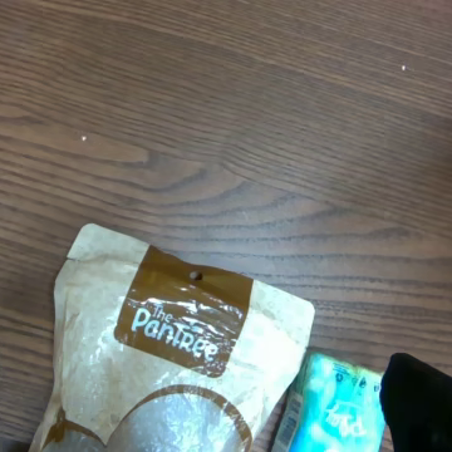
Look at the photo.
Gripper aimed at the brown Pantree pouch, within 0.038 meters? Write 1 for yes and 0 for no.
0
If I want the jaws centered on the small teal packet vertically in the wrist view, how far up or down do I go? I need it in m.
0.127 meters down
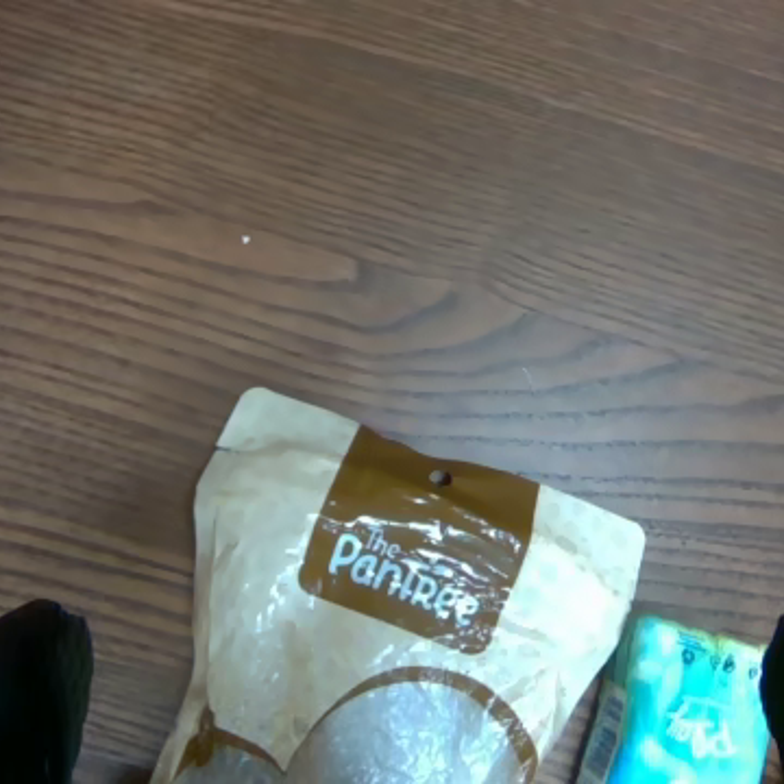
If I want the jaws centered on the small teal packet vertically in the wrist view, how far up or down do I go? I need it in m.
0.128 meters down
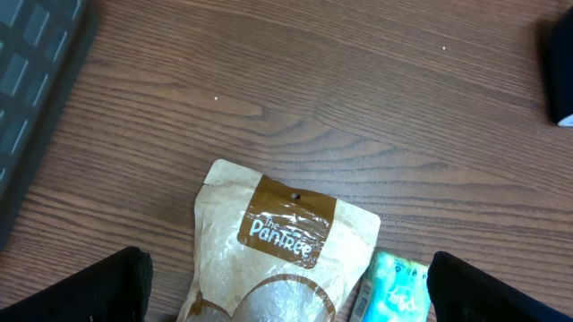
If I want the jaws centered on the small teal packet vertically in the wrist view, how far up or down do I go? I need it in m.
0.128 meters down
